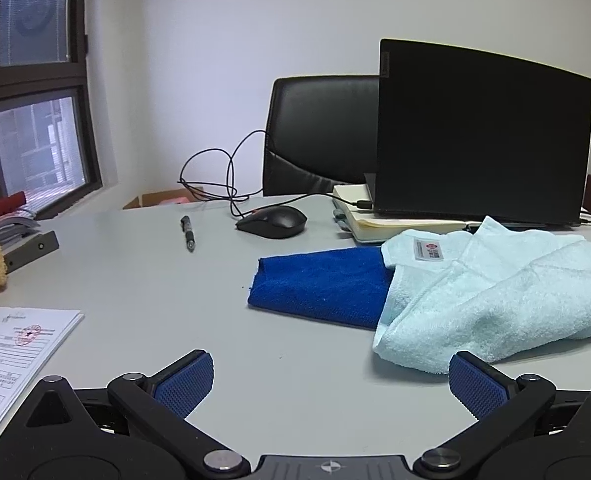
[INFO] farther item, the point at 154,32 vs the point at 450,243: the point at 154,32
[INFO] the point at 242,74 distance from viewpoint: 5ft
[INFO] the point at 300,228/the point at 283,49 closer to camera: the point at 300,228
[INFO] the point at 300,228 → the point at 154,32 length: 5ft
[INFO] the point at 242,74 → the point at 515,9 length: 5ft
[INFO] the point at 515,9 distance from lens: 4ft
